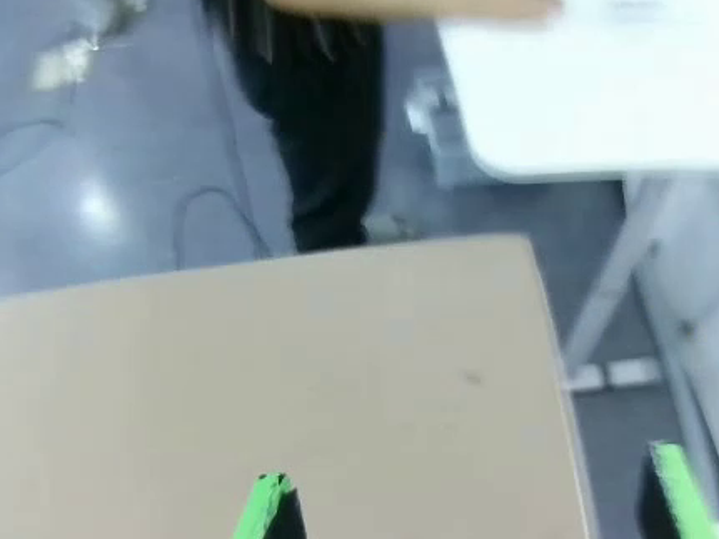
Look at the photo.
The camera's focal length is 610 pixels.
the depth at the point at [164, 75]? That's 242.3 centimeters.
Can you tell if the point at [55, 351] is more than 80 centimeters away from the camera? Reply YES or NO. NO
What's the depth of the point at [4, 24] in this frame? Maybe 299.7 centimeters.
Find the depth of the point at [272, 434]. It's roughly 46.9 centimeters from the lens.
